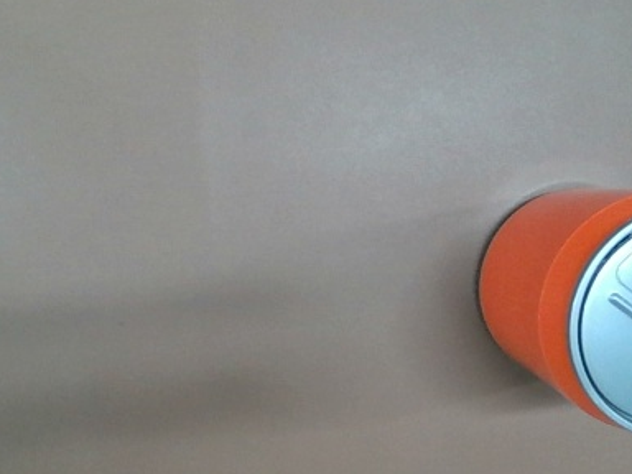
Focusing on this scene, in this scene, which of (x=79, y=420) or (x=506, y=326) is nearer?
(x=506, y=326)

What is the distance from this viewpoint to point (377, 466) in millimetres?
638

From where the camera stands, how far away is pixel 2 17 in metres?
0.603

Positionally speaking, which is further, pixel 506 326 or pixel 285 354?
pixel 285 354

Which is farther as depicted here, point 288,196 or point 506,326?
point 288,196

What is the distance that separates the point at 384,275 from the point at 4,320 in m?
0.379

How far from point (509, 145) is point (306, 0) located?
0.759 feet

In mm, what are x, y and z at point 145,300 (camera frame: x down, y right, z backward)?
(63, -167, -624)

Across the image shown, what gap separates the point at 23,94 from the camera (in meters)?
0.608

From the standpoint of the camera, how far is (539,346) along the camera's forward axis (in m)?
0.471

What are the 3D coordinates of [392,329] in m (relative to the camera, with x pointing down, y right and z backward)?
(0.093, 0.076, -0.627)

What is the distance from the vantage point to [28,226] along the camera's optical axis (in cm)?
61.8

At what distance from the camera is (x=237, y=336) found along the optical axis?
0.627m

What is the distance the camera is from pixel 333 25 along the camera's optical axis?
23.80 inches

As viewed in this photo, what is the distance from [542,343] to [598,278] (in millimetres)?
69

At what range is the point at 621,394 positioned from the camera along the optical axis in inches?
16.65

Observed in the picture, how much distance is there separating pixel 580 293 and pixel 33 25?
0.526m

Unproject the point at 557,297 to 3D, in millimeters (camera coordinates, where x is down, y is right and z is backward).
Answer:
(42, 168, -441)

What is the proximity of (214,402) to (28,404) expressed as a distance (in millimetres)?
189

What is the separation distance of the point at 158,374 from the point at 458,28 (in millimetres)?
439

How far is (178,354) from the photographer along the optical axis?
24.74 inches
